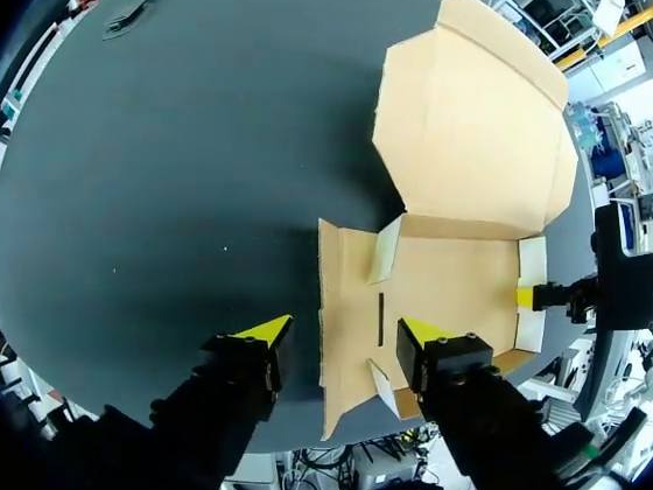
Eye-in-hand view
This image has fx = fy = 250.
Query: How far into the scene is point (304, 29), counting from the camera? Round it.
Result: 19 centimetres
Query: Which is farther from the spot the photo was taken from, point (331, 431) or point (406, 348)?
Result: point (331, 431)
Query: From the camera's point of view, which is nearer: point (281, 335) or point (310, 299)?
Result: point (281, 335)
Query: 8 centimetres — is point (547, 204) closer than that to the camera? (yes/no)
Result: no
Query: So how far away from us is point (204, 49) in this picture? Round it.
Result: 17 centimetres
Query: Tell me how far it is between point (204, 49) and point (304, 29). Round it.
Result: 11 centimetres
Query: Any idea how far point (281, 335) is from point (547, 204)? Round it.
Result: 27 centimetres
